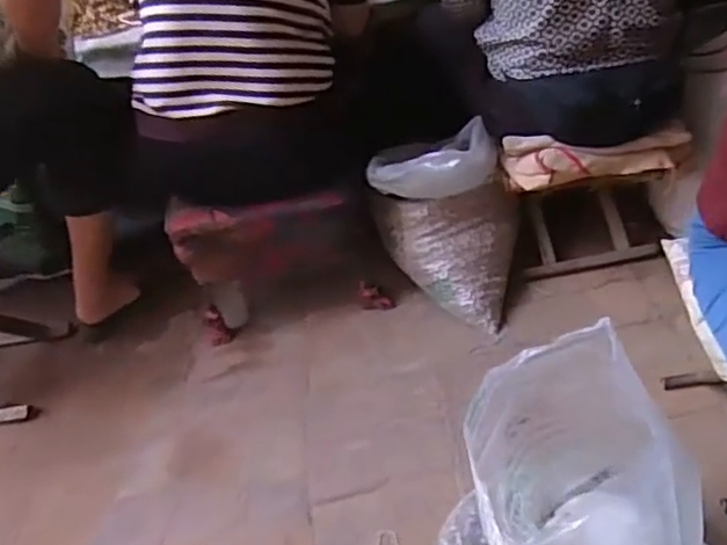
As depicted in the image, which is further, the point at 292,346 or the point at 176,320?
the point at 176,320

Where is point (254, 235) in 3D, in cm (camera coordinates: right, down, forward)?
(-18.5, -6.5, 127.2)

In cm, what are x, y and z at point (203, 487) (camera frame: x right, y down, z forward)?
(-24.6, 34.2, 115.4)

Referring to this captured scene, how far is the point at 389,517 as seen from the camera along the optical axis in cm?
106.1

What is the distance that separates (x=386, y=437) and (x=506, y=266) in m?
0.405

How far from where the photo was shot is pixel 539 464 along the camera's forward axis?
0.889 meters

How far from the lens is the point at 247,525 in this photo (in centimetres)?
109.0

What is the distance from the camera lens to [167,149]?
4.170 feet

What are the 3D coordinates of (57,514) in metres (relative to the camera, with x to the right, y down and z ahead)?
(-0.468, 0.378, 1.167)

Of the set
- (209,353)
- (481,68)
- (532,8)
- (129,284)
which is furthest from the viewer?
(129,284)

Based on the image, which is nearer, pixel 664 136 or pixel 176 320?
pixel 664 136

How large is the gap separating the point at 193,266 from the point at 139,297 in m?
0.296

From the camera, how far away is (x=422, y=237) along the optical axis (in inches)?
52.43

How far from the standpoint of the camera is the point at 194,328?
4.824 ft

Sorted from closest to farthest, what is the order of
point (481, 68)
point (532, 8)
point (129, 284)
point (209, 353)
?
point (532, 8) → point (481, 68) → point (209, 353) → point (129, 284)

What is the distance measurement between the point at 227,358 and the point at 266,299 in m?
0.130

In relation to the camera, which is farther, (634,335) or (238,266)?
(238,266)

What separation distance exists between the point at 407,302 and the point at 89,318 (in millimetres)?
636

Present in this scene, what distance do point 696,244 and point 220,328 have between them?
35.66 inches

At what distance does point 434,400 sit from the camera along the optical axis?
48.01 inches

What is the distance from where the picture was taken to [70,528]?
1.138 meters

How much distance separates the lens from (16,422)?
52.08 inches

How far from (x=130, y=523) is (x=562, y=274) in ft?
2.869
